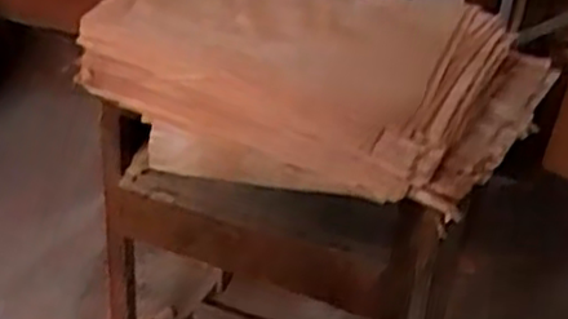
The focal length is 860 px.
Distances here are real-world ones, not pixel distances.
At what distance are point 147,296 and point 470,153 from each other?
41.46 inches

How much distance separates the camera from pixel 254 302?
2.101 meters

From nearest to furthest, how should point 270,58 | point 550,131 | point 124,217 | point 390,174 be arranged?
point 390,174 < point 270,58 < point 124,217 < point 550,131

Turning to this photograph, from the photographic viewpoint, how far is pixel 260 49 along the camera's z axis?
1.292 metres

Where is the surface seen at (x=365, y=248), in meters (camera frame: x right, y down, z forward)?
(0.124, 0.135, 1.304)

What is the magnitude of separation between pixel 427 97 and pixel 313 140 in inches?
6.86

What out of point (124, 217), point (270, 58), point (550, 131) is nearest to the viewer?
point (270, 58)

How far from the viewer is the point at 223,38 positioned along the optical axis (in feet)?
4.324

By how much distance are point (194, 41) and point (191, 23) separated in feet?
0.115

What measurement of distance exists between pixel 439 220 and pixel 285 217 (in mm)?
238

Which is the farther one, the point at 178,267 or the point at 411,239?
the point at 178,267

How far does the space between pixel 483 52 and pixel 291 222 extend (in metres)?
0.374

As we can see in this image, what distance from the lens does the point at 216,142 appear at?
4.160ft

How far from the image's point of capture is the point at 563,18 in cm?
191.7

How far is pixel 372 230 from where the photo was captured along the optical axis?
126.0 cm

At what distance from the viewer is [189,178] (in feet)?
4.320

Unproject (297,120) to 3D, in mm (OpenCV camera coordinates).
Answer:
(19, -55, 1235)

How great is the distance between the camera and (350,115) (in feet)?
3.949

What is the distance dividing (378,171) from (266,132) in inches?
7.36

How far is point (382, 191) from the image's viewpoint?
1.165m

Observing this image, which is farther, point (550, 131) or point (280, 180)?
point (550, 131)

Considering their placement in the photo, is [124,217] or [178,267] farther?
[178,267]

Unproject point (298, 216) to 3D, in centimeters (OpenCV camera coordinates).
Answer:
(2.2, 8.5, 128.5)
